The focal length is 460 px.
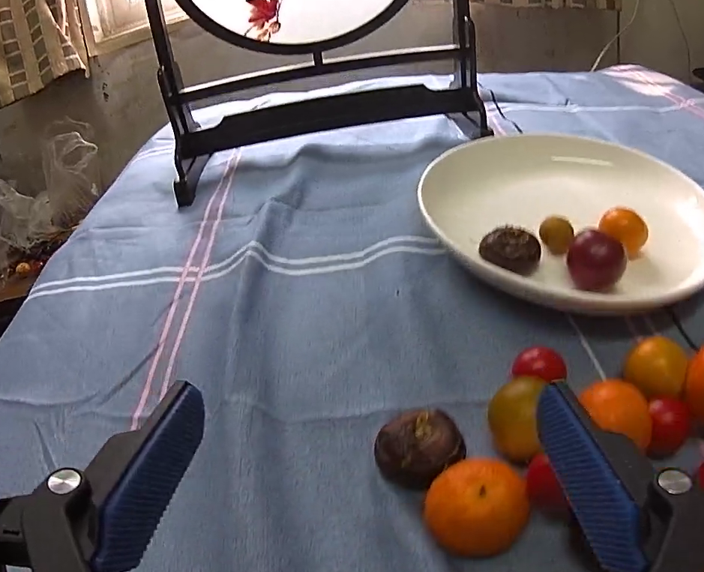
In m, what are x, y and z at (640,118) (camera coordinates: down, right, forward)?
(-0.228, 0.399, 0.517)

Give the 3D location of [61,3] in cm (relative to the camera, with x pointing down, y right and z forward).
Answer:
(-67.9, -72.7, 80.5)

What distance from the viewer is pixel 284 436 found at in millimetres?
231

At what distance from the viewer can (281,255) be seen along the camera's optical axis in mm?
362

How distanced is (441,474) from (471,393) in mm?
66

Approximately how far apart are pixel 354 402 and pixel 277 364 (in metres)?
0.056

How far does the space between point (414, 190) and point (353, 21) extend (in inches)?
8.23

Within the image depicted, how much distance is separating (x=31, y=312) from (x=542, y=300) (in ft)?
1.317

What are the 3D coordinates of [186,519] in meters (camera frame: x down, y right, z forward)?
(0.115, -0.082, 0.196)

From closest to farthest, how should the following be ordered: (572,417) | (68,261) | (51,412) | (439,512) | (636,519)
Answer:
(636,519)
(572,417)
(439,512)
(51,412)
(68,261)

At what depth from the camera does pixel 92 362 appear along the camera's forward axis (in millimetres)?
288

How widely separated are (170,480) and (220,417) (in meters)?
0.152

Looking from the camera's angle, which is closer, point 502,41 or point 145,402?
point 145,402

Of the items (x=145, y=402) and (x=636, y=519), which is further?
(x=145, y=402)

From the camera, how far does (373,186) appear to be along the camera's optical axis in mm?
447

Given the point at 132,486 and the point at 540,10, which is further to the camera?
the point at 540,10

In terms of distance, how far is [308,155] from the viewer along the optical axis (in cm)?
50.2

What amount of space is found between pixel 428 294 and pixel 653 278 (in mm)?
164

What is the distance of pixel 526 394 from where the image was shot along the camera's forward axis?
0.198 meters

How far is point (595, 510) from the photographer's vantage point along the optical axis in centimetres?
7.4

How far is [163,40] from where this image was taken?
0.426 meters

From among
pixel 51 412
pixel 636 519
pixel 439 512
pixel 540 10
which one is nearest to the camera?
pixel 636 519

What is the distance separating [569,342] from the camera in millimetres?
256
